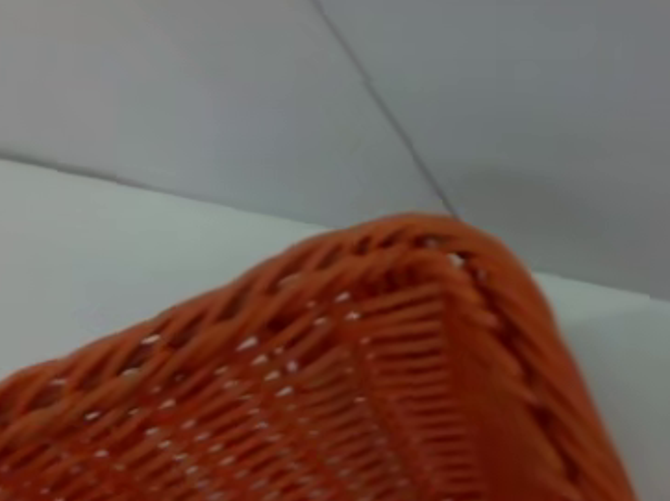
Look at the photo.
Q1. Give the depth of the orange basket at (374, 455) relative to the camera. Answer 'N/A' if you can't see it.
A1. about 29.8 cm

